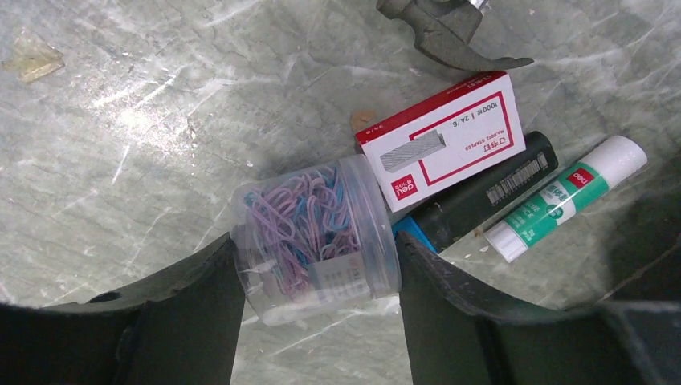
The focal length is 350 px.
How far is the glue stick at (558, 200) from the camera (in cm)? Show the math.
True size ≈ 8.1 cm
Opposite edges: (495, 248), (636, 144)
Size in the image = √((636 − 495)² + (248 − 144)²) = 175 px
Depth = focal length × true size / size in the image = 350 × 8.1 / 175 = 16.2 cm
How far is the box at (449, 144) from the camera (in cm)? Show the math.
True size ≈ 4.0 cm
Opposite edges: (428, 99), (466, 177)
Size in the image = √((466 − 428)² + (177 − 99)²) = 87 px
Depth = focal length × true size / size in the image = 350 × 4.0 / 87 = 16.1 cm
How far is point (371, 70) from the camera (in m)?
0.15
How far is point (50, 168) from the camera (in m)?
0.15
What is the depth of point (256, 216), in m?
0.13
